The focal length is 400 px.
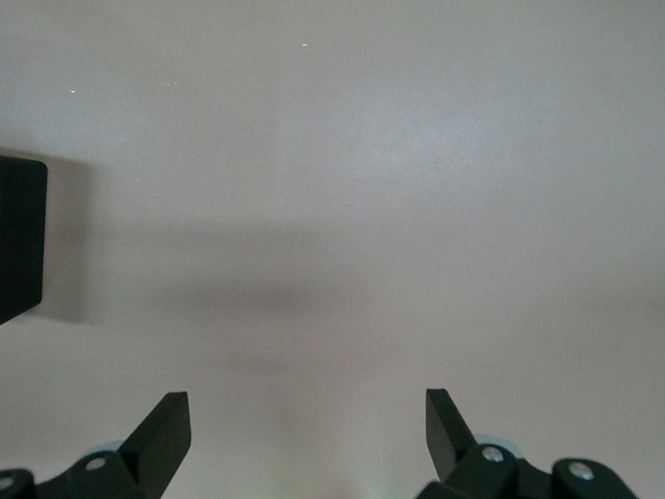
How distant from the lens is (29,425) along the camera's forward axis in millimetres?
671

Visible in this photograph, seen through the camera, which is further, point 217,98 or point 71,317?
point 71,317

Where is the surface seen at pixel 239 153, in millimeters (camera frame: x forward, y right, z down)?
(577, -137, -140)

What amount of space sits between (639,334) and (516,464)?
0.65 metres

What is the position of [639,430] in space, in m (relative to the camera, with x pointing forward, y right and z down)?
(0.626, 0.478, 0.282)

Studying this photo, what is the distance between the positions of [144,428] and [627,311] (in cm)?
68.3

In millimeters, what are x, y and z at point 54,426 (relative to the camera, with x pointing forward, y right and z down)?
(669, -472, 295)

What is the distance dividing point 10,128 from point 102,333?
331mm

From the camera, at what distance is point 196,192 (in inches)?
23.22

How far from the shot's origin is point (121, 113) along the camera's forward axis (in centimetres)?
57.4

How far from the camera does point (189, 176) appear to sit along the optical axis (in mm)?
586

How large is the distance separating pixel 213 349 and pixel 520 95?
584 millimetres

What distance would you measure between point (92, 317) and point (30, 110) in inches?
12.56

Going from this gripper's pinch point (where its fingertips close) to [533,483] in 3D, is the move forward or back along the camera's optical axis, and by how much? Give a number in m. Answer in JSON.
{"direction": "back", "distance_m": 0.064}

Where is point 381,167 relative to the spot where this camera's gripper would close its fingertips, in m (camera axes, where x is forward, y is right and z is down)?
(0.408, 0.077, -0.178)

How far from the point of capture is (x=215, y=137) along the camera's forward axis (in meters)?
0.57

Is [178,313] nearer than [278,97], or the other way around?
[278,97]

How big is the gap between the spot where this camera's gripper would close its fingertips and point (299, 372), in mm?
489

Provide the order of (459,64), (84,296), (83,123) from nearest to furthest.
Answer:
(459,64) < (83,123) < (84,296)

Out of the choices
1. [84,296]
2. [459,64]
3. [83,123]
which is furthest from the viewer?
[84,296]

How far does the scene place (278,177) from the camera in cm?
58.1

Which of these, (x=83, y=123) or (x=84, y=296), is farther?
(x=84, y=296)

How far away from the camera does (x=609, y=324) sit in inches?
23.53

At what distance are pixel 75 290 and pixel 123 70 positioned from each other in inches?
13.43

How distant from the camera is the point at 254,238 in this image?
599mm

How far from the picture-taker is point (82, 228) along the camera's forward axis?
0.61 m

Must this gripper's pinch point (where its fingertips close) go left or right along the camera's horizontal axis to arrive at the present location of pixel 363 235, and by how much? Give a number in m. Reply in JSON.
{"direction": "right", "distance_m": 0.052}
